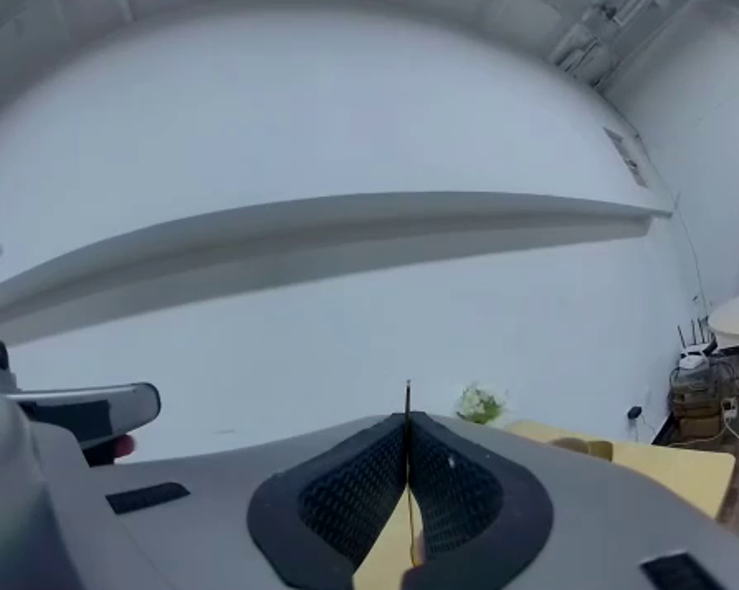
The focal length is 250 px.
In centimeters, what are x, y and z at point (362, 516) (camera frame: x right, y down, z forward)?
(-0.5, 8.3, 7.6)

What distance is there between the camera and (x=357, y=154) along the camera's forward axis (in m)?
0.603

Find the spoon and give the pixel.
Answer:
(409, 399)

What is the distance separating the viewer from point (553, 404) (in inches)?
27.32

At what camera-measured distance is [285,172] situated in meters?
0.549

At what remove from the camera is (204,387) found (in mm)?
555

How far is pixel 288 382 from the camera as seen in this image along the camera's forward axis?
593 millimetres

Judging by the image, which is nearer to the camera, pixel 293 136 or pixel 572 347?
pixel 293 136

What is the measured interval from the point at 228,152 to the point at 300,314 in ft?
1.454

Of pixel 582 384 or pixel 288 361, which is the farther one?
pixel 582 384

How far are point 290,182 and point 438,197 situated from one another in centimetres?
39.0

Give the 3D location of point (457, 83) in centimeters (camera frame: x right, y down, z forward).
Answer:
(34.4, -89.6, 81.6)

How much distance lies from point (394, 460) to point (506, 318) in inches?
30.76

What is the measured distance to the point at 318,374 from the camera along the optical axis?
609 millimetres

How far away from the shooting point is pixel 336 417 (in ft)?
1.937

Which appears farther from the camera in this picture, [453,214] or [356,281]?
[453,214]

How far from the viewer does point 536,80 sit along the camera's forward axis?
1.067m

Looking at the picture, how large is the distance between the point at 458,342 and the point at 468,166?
54.3 centimetres
